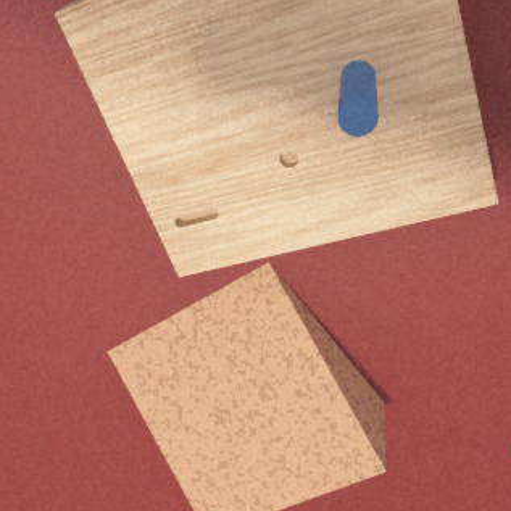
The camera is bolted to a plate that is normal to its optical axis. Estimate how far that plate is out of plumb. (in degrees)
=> 57
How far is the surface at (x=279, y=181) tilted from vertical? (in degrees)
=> 90
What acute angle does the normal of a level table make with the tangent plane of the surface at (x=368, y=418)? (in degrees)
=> 0
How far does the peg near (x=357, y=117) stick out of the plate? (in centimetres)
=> 3
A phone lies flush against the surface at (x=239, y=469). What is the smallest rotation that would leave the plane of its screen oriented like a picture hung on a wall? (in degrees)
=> 66
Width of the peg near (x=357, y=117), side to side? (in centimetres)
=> 1
